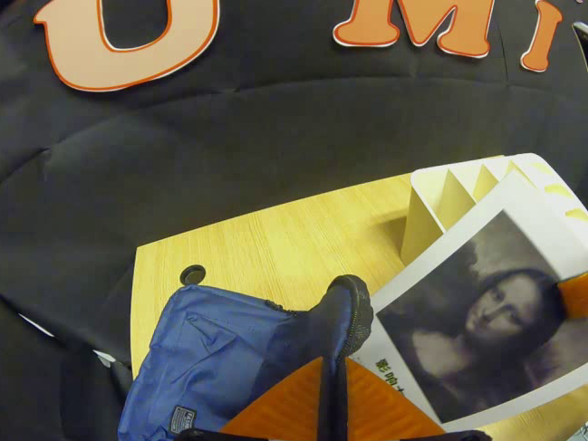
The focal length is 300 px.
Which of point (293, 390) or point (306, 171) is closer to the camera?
point (293, 390)

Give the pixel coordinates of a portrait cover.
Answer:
(490, 321)

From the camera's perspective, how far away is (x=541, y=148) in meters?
0.641

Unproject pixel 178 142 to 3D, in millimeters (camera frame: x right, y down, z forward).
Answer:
(-213, -163, 484)

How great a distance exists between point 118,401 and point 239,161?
2.491 feet

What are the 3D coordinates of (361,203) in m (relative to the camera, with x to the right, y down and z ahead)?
(0.160, -0.048, 0.681)

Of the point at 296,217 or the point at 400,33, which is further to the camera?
the point at 296,217

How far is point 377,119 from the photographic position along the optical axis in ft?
1.836

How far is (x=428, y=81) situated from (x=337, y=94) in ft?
0.667

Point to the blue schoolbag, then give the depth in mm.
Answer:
(200, 357), 319 mm

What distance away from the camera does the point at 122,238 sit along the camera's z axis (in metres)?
0.592

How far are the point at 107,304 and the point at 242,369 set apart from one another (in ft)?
1.659

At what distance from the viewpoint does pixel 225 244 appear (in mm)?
625

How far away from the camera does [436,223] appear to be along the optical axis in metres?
0.381

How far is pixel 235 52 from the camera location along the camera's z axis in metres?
0.379

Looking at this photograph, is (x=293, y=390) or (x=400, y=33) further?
(x=400, y=33)

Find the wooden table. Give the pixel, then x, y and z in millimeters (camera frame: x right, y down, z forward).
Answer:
(290, 248), at (-8, 66, 599)

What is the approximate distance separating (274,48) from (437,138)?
18.65 inches

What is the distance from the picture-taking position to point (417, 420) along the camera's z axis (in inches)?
2.76

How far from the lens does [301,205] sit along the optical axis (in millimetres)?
698
